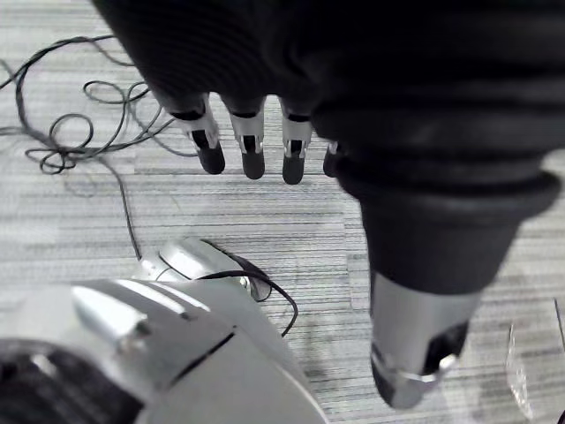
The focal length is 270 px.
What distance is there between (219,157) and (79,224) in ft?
1.632

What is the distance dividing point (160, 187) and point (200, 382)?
1.656 feet

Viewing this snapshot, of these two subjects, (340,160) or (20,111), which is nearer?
(340,160)

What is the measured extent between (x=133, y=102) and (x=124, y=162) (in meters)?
0.136

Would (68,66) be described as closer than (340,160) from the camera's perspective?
No

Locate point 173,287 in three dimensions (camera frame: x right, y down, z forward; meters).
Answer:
(-0.083, 0.048, 0.190)

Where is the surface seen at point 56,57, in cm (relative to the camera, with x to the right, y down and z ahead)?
(-50.9, -35.3, 57.5)

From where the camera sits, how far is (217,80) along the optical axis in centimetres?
7.7

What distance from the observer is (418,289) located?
62 mm

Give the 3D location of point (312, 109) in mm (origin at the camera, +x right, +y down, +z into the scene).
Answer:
(5, -27, 65)

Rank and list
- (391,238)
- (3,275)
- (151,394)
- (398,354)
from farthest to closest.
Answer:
(3,275) → (151,394) → (398,354) → (391,238)

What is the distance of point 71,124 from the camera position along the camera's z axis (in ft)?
1.817

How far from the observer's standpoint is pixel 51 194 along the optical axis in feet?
1.726

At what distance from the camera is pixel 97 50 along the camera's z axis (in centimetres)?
58.7

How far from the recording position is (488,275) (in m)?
0.059

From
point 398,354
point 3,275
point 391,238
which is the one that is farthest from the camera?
point 3,275

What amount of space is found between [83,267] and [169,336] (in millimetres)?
498

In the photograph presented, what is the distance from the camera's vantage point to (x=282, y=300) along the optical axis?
530mm

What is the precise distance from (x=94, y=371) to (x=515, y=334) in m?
0.742

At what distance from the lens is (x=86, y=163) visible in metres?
0.543

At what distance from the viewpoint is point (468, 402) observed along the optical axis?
1.741 ft

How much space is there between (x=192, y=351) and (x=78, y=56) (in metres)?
0.741

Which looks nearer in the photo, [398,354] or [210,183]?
[398,354]
